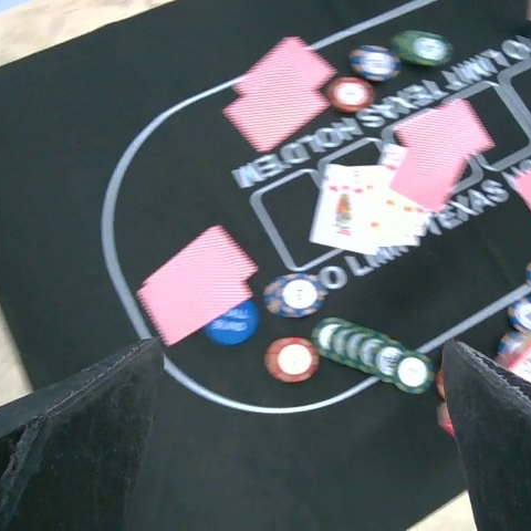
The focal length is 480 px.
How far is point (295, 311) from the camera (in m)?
0.439
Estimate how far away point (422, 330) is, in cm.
46.4
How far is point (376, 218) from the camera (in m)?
0.487
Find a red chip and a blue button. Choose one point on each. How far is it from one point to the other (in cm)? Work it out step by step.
Red chip: pixel (291, 358), depth ~ 43.2 cm
Blue button: pixel (230, 331), depth ~ 44.5 cm
Offset across the image ~ 6.3 cm
Depth offset = 44.5 - 43.2 = 1.3 cm
Total distance = sqrt(offset across the image**2 + depth offset**2) = sqrt(6.3**2 + 1.3**2) = 6.4 cm
